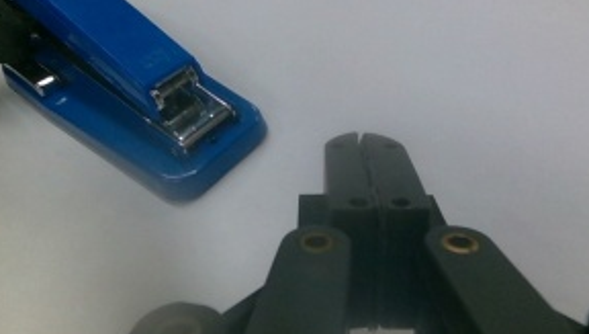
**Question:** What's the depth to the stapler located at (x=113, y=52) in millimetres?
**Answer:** ~157 mm

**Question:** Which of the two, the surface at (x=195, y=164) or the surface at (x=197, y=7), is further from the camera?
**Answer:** the surface at (x=197, y=7)

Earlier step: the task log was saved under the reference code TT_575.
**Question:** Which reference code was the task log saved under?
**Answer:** The task log was saved under the reference code TT_575.

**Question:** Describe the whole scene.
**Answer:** A blue stapler with shiny metal parts lies on a plain, pale surface in the upper left. A dark gripper with its two fingers close together reaches in from the bottom. The rest of the surface looks empty.

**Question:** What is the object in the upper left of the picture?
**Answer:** A blue stapler

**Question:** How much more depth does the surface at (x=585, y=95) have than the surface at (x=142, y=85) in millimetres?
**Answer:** ~27 mm

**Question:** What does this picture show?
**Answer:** The picture shows a dark robotic gripper near a blue stapler on a pale surface.

